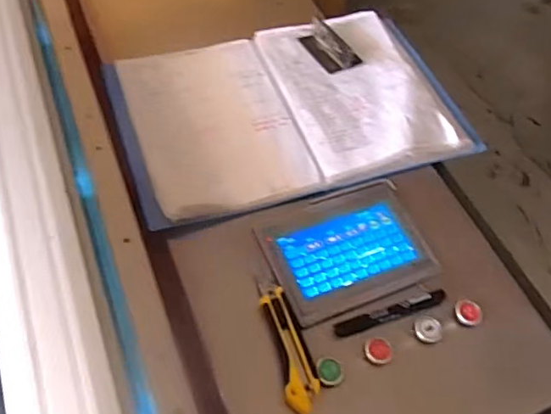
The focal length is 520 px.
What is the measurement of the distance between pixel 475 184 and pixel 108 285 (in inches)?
54.45

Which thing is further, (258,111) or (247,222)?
(258,111)

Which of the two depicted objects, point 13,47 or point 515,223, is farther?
point 515,223

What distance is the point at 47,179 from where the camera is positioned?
0.518 m

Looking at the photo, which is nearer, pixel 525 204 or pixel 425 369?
pixel 425 369

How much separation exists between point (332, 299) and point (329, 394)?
4.12 inches

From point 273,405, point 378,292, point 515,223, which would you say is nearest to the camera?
point 273,405

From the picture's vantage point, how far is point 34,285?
45.4cm

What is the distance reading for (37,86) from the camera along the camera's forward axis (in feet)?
1.945

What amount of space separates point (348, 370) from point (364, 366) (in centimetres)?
1.9

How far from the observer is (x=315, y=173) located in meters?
0.682

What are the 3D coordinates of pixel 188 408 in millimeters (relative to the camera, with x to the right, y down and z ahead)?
(-72, 167, 433)

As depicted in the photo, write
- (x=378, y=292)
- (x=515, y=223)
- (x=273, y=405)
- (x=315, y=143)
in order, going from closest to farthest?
(x=273, y=405)
(x=378, y=292)
(x=315, y=143)
(x=515, y=223)

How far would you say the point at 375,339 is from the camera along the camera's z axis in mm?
573

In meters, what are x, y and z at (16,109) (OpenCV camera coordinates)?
(-0.281, -0.106, 0.569)

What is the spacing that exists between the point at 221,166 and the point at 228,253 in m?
0.119

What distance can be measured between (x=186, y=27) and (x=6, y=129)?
48.2cm

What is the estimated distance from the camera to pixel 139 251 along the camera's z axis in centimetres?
51.0

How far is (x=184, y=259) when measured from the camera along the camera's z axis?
61.4cm

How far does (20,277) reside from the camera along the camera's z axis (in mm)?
459

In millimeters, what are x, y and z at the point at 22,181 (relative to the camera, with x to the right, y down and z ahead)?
(-249, -25, 516)

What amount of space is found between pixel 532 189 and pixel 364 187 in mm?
1245

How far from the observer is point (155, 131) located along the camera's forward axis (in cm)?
70.0
